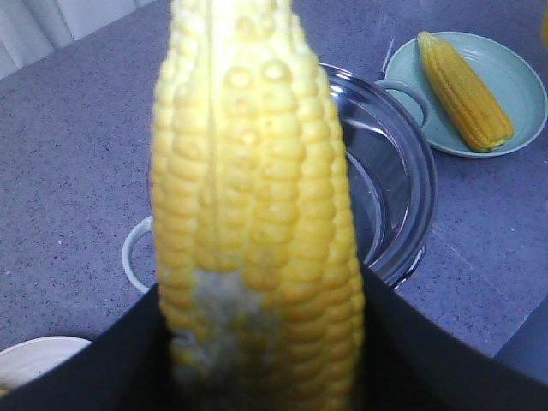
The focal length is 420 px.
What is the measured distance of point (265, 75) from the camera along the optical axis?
3.11 inches

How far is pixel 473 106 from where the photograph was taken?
49.5 centimetres

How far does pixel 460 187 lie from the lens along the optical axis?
497mm

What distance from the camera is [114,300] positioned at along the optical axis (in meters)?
0.432

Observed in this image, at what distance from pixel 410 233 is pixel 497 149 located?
0.798 ft

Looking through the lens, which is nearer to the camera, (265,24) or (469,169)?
(265,24)

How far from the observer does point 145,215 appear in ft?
1.570

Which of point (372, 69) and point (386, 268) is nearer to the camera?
point (386, 268)

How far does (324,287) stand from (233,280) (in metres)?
0.018

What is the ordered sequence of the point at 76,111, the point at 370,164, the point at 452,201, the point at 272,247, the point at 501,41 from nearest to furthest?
the point at 272,247, the point at 370,164, the point at 452,201, the point at 76,111, the point at 501,41

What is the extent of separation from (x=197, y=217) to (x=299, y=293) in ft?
0.079

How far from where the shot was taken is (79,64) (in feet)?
1.920

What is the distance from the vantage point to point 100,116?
54.4 centimetres

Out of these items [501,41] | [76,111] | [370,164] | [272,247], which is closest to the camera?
[272,247]

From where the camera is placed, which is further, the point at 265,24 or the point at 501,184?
the point at 501,184

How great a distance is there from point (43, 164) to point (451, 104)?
0.492 meters

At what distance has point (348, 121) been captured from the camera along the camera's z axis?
42.1 cm

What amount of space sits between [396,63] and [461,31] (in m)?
0.137

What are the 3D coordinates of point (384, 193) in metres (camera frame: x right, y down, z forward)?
(0.114, 0.007, 0.402)

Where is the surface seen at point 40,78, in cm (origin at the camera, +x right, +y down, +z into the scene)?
(-29.8, -14.3, 57.4)

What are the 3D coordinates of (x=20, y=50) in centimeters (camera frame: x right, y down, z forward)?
(-32.0, -17.8, 56.3)

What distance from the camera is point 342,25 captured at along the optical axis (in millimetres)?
623
